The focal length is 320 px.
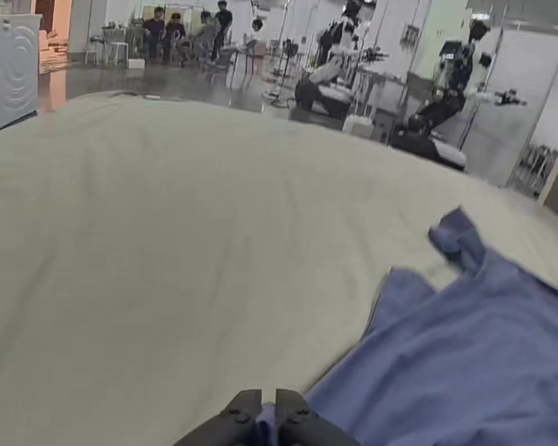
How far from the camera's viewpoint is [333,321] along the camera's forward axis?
11.23 inches

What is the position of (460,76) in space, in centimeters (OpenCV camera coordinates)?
(154.6, -128.6, 233.9)

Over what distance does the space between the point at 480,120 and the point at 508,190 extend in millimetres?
2482

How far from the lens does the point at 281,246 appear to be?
0.376 meters

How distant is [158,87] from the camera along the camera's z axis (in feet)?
12.762

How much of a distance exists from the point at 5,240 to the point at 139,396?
0.241m

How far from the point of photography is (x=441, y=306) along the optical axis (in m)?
0.329

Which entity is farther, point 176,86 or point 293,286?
point 176,86

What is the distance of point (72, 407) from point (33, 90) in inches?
113.77

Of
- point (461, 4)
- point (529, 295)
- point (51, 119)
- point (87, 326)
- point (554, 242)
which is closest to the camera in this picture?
point (87, 326)

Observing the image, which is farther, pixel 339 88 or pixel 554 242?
pixel 339 88

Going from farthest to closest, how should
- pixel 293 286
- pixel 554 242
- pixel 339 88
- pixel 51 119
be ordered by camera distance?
pixel 339 88 → pixel 554 242 → pixel 51 119 → pixel 293 286

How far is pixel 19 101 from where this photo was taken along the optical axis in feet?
6.050

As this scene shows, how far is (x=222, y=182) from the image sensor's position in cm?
49.3

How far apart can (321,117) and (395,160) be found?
10.296 ft

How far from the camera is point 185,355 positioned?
0.718 feet

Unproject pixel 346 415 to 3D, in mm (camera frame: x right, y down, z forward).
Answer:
(49, 135, 198)

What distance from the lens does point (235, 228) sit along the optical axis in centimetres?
38.7

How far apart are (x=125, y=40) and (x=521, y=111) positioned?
21.962 feet

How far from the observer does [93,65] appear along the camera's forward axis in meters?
5.023

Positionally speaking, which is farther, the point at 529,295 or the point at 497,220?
the point at 497,220

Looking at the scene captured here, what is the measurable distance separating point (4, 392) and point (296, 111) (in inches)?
162.40

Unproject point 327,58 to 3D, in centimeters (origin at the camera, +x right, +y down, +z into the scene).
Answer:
(63.2, -213.4, 382.4)
